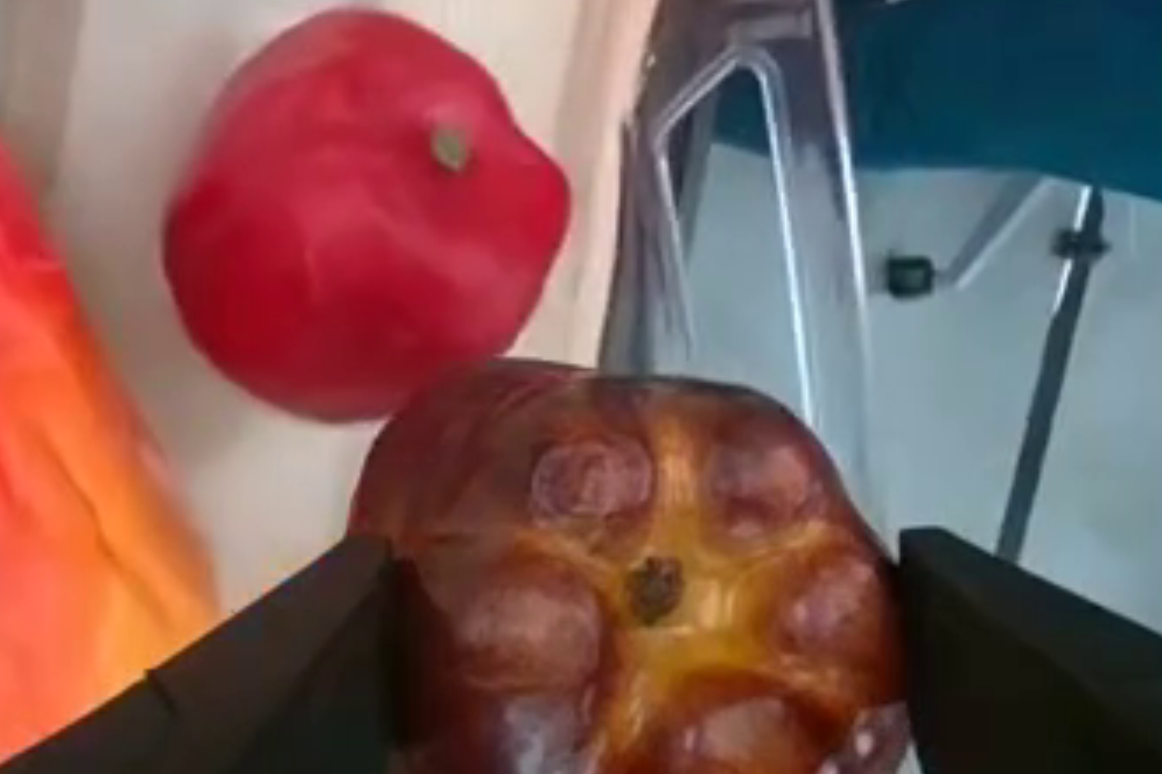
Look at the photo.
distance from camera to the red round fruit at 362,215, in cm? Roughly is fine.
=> 17 cm
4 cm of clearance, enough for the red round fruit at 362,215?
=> No
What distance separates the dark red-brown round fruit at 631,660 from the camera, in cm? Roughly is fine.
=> 9 cm
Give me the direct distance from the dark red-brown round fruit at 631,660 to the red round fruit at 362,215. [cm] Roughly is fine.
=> 10 cm
